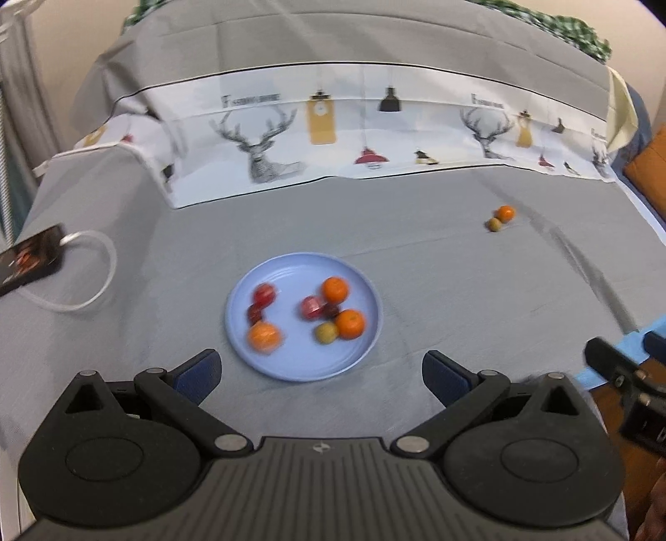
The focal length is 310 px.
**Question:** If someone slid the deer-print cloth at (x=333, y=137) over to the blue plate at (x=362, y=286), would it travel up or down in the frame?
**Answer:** Down.

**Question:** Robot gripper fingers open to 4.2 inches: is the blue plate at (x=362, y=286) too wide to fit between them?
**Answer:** Yep.

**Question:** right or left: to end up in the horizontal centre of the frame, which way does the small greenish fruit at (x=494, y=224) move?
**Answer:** Left.

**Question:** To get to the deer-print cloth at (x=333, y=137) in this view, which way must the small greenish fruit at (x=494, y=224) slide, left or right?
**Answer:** Left.

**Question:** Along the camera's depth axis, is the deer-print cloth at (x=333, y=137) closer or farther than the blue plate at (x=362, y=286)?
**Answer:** Farther.

